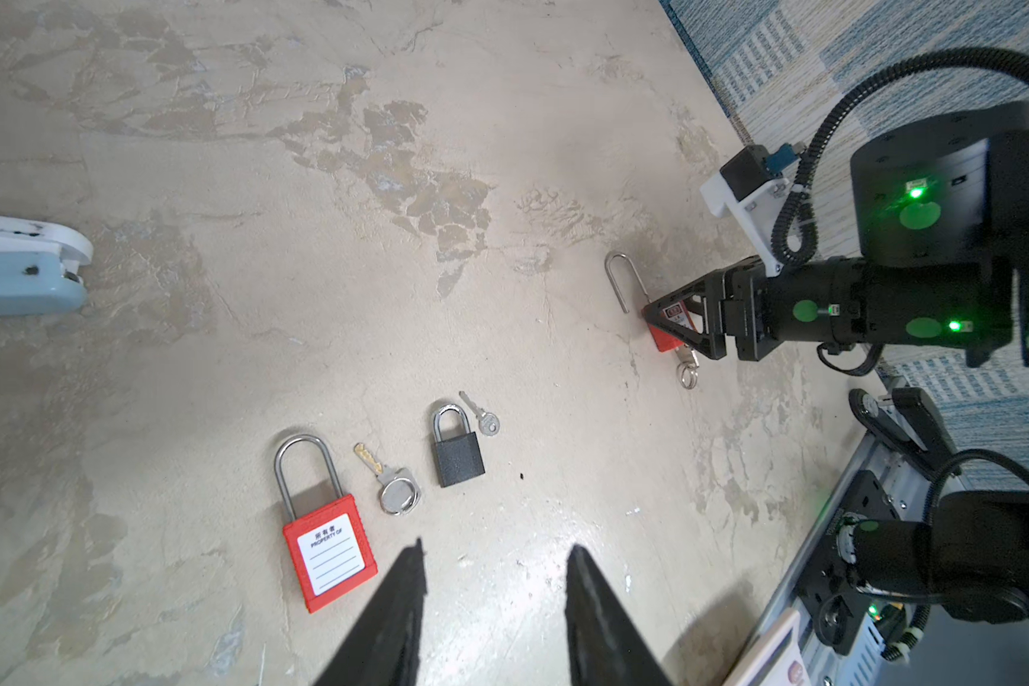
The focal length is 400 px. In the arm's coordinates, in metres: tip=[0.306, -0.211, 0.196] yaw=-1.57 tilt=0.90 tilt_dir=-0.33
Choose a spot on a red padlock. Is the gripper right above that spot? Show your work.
Red padlock: at (335, 563)
Going straight down, the gripper lands at: (380, 534)
Error right in the picture ≈ -0.026 m
Error up in the picture ≈ -0.012 m
Picture right, in the arm's axes = (cos(yaw), sin(yaw)) = (cos(-1.57), sin(-1.57)) = (0.001, -1.000)
Picture up, in the arm's axes = (-sin(yaw), cos(yaw)) = (1.000, 0.001)
Move = error right * picture right + error up * picture up = -0.026 * (0.001, -1.000) + (-0.012) * (1.000, 0.001) = (-0.012, 0.026) m
Target = tip + move = (0.306, -0.211) + (-0.012, 0.026) = (0.294, -0.185) m
Length of the move = sqrt((-0.012)^2 + 0.026^2) = 0.029 m
Lined up (within 0.02 m)? 0.029 >= 0.02, so no
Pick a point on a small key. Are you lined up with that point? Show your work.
Small key: at (489, 422)
Going straight down, the gripper lands at: (380, 534)
Error right in the picture ≈ 0.072 m
Error up in the picture ≈ 0.070 m
Picture right, in the arm's axes = (cos(yaw), sin(yaw)) = (cos(-1.57), sin(-1.57)) = (0.001, -1.000)
Picture up, in the arm's axes = (-sin(yaw), cos(yaw)) = (1.000, 0.001)
Move = error right * picture right + error up * picture up = 0.072 * (0.001, -1.000) + 0.070 * (1.000, 0.001) = (0.070, -0.072) m
Target = tip + move = (0.306, -0.211) + (0.070, -0.072) = (0.376, -0.283) m
Length of the move = sqrt(0.070^2 + (-0.072)^2) = 0.100 m
Lined up (within 0.02 m)? 0.100 >= 0.02, so no
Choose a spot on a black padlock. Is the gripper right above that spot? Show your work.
Black padlock: at (457, 452)
Going straight down, the gripper lands at: (380, 534)
Error right in the picture ≈ 0.044 m
Error up in the picture ≈ 0.047 m
Picture right, in the arm's axes = (cos(yaw), sin(yaw)) = (cos(-1.57), sin(-1.57)) = (0.001, -1.000)
Picture up, in the arm's axes = (-sin(yaw), cos(yaw)) = (1.000, 0.001)
Move = error right * picture right + error up * picture up = 0.044 * (0.001, -1.000) + 0.047 * (1.000, 0.001) = (0.047, -0.044) m
Target = tip + move = (0.306, -0.211) + (0.047, -0.044) = (0.353, -0.255) m
Length of the move = sqrt(0.047^2 + (-0.044)^2) = 0.064 m
Lined up (within 0.02 m)? 0.064 >= 0.02, so no
